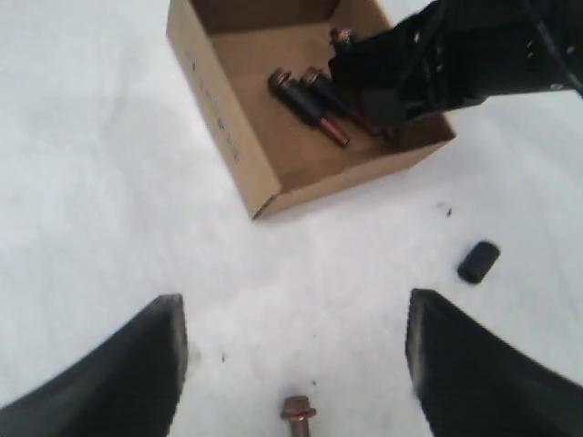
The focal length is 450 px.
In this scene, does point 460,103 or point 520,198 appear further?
point 520,198

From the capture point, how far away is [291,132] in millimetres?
285

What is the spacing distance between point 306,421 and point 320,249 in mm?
92

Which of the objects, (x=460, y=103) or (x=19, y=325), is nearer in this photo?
(x=19, y=325)

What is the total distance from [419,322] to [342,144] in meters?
0.20

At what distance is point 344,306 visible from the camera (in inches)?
10.37

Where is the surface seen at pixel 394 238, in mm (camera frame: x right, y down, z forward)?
(66, 25, 289)

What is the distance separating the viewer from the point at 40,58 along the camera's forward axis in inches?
9.59

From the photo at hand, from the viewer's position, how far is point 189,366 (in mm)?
225

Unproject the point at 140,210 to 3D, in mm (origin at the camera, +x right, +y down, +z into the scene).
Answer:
(-80, 6, 238)

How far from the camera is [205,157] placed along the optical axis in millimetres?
260

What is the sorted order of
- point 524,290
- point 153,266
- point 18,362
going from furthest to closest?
point 524,290 → point 153,266 → point 18,362

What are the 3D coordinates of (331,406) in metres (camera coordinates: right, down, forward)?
(0.021, 0.112, 0.244)

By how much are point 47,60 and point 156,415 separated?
8.57 inches

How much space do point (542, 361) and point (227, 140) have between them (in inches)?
9.90

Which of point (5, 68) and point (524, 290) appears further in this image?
point (524, 290)

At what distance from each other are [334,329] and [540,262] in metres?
0.17

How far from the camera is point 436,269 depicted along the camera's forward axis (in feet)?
0.96

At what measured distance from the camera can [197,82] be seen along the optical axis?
0.26 m

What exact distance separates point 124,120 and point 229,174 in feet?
0.21

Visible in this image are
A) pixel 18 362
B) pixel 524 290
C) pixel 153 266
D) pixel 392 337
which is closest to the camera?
pixel 18 362

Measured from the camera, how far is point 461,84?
240 mm

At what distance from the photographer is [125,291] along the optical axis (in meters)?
0.22
